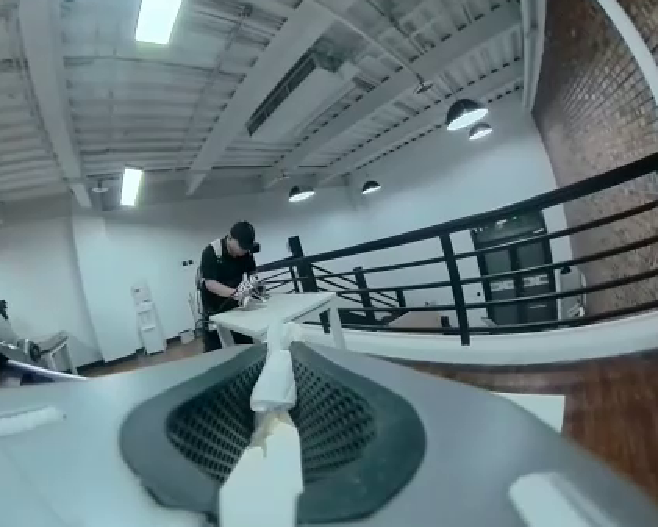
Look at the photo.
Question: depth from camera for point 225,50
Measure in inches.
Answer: 53.6

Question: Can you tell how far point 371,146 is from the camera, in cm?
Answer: 468.1

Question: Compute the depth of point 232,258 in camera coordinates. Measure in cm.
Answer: 165.8

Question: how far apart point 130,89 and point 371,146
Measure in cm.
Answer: 443.6

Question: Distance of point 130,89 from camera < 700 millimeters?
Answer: No.

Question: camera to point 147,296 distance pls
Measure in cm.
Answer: 313.7

